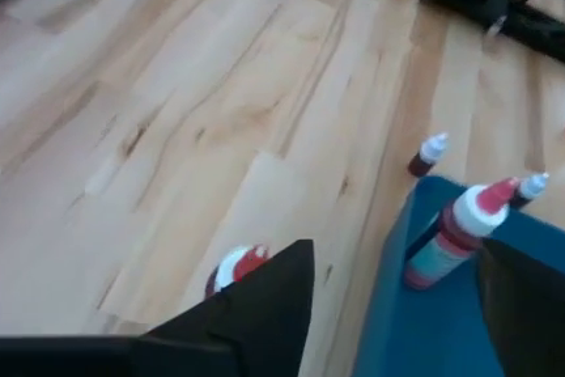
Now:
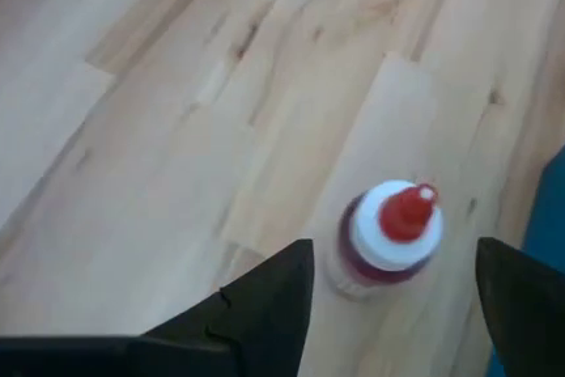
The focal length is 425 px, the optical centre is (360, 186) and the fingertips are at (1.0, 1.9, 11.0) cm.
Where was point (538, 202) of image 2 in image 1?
[380, 266]
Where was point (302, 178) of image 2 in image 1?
[182, 255]
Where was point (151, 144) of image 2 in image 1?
[36, 230]
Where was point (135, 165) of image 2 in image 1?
[17, 249]
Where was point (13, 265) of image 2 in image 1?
out of view
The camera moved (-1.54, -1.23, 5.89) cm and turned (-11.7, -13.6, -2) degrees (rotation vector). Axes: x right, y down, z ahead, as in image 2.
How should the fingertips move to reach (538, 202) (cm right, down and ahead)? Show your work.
Same point in image 1: (380, 266)
Lens distortion: small
Without the rotation = (380, 266) rotated by (11.7, 13.6, 2) degrees = (482, 182)
Parallax in x = 482 - 538 = -56 px
Pixels from centre = 482 - 360 = 122 px
Depth = (focal length · move right - pixels from centre · move ahead) / parallax = (425 · (-1.54) - 122 · 5.89) / (-56) = (-654.5 - 718.58) / (-56) = -1373.08 / (-56) = 24.5 cm
Right of the camera = (x - centre x) · depth / focal length = (538 - 360) · 24.5 / 425 = 10.3 cm
Down from the camera = (y - centre y) · depth / focal length = (202 - 186) · 24.5 / 425 = 0.9 cm
From the fingertips = (right, down, depth) - fingertips = (10.3, 0.9, 24.5) - (1.0, 1.9, 11.0) = (9.3, -1.0, 13.5) cm
If I closed now, would that point be between the fingertips? no
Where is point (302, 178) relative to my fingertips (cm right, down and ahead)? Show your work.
Same point in image 1: (182, 255)
Lens distortion: small
Without the rotation = (182, 255) rotated by (11.7, 13.6, 2) degrees = (293, 162)
Parallax in y = 162 - 178 = -16 px
Pixels from centre = 162 - 186 = -24 px
Depth = (focal length · move down - pixels from centre · move ahead) / parallax = (425 · (-1.23) - (-24) · 5.89) / (-16) = (-522.75 - (-141.36)) / (-16) = -381.39 / (-16) = 23.8 cm
Right of the camera = (x - centre x) · depth / focal length = (302 - 360) · 23.8 / 425 = -3.2 cm
Down from the camera = (y - centre y) · depth / focal length = (178 - 186) · 23.8 / 425 = -0.4 cm
From the fingertips = (right, down, depth) - fingertips = (-3.2, -0.4, 23.8) - (1.0, 1.9, 11.0) = (-4.2, -2.3, 12.8) cm
If I closed now, would that point be between the fingertips? no
